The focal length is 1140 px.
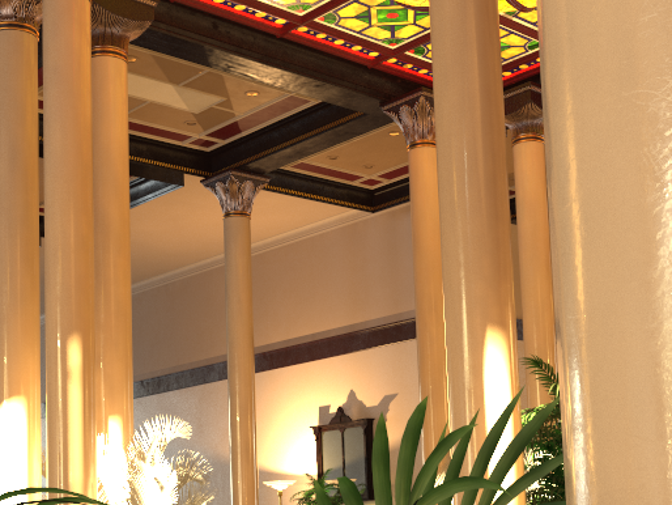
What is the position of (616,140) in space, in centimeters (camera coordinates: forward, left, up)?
(74, -18, 7)

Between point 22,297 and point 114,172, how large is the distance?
55.8 inches

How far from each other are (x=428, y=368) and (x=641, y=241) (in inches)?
453

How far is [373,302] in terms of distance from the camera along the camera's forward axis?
18.2 meters

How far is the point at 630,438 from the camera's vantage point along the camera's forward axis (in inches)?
27.6

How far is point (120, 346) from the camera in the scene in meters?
9.56

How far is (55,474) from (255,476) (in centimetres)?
651

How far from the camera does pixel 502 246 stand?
5.51 m

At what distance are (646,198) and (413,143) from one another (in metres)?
12.1

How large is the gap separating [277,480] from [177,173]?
17.4 ft

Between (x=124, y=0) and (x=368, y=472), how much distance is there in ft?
31.3

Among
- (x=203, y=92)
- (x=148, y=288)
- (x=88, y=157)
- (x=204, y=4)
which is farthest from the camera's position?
(x=148, y=288)

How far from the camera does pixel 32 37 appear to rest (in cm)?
966

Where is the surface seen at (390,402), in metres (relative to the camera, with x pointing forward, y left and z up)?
(17.59, -0.89, -2.33)

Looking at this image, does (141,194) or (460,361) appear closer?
(460,361)

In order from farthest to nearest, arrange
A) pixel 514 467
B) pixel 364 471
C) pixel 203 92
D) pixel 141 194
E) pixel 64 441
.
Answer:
pixel 364 471 → pixel 141 194 → pixel 203 92 → pixel 64 441 → pixel 514 467

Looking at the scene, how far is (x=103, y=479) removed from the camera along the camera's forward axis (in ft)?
29.4

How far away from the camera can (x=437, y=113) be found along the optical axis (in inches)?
227

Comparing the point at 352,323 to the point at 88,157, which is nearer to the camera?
the point at 88,157

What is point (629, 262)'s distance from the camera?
0.72m

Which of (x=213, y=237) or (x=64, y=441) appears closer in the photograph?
(x=64, y=441)

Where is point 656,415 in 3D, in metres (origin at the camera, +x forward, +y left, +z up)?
(0.69, -0.20, -0.10)

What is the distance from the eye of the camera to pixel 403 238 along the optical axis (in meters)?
17.9
